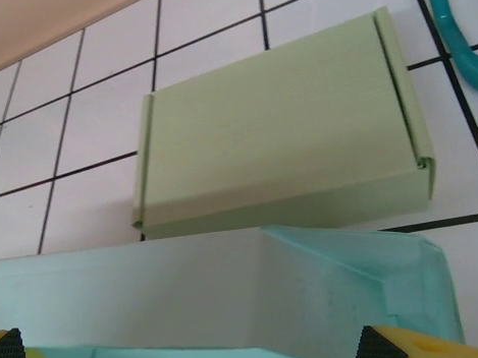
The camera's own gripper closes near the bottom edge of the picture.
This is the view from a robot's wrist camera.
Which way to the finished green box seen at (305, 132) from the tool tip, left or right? right
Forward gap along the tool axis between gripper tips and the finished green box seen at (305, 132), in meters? 0.13
